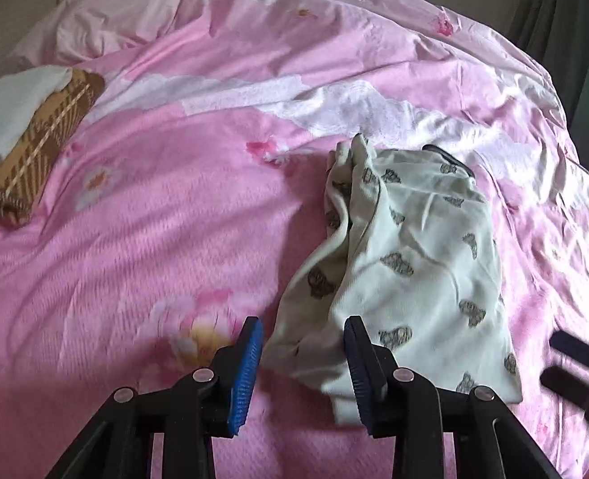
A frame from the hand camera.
Is there a printed garment in this image? Yes or no?

yes

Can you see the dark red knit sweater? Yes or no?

no

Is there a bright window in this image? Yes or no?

no

What is the distance between the camera and the pink floral bedspread at (127,263)? [centimeters]
If something is missing from the image, reply "null".

about 15.5cm

Does the photo show a pink bed? Yes or no?

yes

